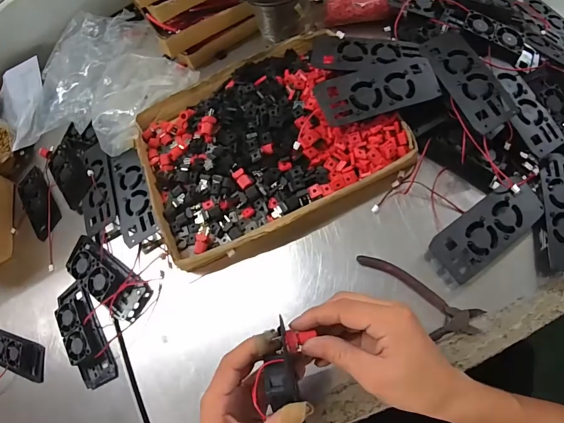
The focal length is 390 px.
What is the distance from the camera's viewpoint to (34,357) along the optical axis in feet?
1.48

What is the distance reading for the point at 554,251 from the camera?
1.140 feet

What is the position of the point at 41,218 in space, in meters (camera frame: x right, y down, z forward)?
(-0.372, 0.002, 0.517)

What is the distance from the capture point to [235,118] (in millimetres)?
467

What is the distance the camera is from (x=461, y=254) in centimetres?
37.7

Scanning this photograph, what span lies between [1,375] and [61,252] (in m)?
0.23

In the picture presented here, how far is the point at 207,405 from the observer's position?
28.1 centimetres

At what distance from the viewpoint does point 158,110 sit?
526 mm

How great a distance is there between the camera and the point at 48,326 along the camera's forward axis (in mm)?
468

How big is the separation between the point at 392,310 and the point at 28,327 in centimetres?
52.1

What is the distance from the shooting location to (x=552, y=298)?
348mm

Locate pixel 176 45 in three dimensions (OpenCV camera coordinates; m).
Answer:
(-0.156, -0.250, 0.527)

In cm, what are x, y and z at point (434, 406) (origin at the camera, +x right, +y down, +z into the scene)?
(11.3, 14.2, 24.5)

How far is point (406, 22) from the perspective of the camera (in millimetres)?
504
